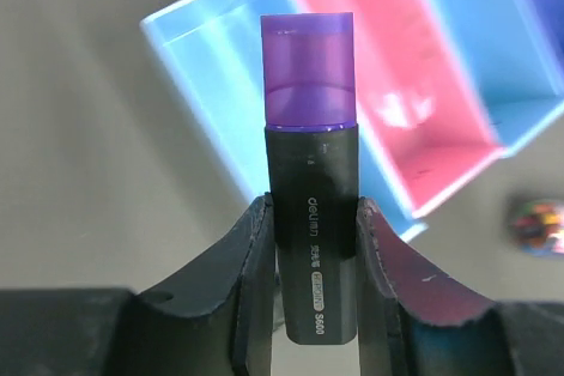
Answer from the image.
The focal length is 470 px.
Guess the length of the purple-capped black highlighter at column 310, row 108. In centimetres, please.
9.7 centimetres
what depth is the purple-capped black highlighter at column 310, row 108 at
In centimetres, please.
12.5 centimetres
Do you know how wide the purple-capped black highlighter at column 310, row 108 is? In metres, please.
0.024 metres
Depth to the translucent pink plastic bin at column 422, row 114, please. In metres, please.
0.335 metres
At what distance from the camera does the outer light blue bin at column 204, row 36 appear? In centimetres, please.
29.5 centimetres
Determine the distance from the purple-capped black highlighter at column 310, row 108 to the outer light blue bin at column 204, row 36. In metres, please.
0.192 metres
